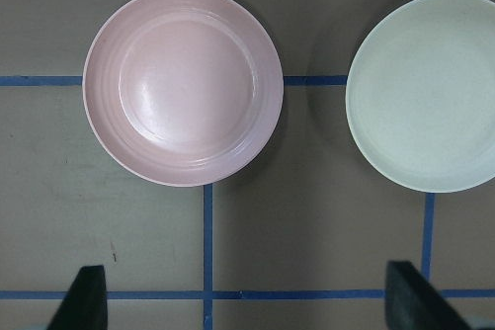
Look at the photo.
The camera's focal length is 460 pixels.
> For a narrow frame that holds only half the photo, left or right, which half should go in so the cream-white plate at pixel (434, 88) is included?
Right
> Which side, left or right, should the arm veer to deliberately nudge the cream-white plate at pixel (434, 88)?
Right
